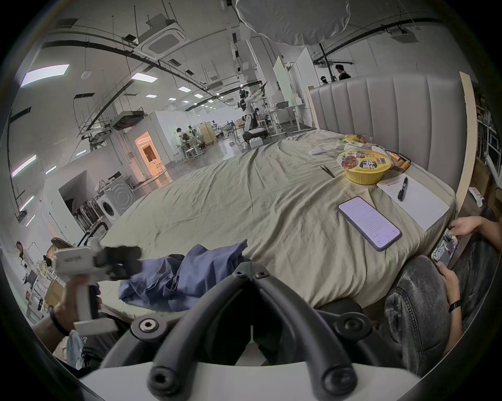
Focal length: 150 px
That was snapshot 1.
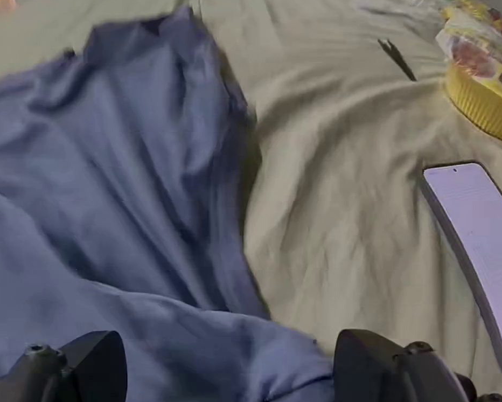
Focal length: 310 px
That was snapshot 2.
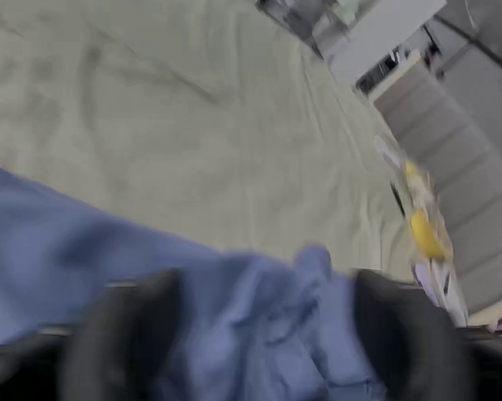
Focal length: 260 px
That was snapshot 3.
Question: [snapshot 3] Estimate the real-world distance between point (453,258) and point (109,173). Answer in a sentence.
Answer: The segment joining point (453,258) and point (109,173) has a length of 100.7 centimetres.

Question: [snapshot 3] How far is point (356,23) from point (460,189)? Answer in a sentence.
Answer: The Euclidean distance from point (356,23) to point (460,189) measures 351.0 centimetres.

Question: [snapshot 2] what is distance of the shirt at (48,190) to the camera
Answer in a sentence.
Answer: The distance between the lens and the shirt at (48,190) is 20.7 centimetres.

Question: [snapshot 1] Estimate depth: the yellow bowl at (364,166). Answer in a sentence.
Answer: The distance from the camera to the yellow bowl at (364,166) is 34.9 centimetres.

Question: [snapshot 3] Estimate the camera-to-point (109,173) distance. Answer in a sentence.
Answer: The camera sees point (109,173) at a depth of 18.6 centimetres.

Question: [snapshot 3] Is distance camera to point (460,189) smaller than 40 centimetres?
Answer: No

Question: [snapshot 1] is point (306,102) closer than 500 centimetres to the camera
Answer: Yes

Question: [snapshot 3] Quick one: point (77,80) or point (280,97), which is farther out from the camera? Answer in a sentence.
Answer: From the camera's viewpoint, the farther of point (280,97) and point (77,80) is point (280,97).

